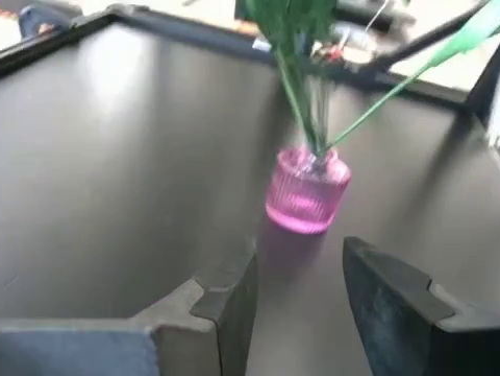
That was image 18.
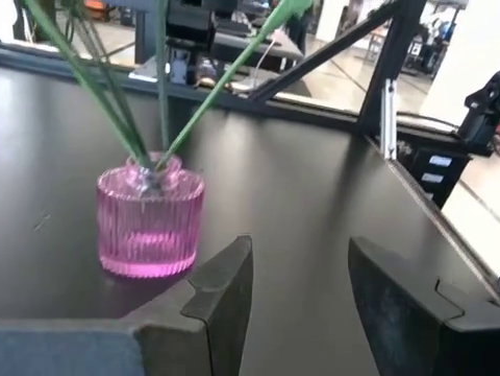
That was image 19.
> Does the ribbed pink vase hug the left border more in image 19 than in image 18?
yes
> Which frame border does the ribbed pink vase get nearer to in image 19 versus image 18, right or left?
left
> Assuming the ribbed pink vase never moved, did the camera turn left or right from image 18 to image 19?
right
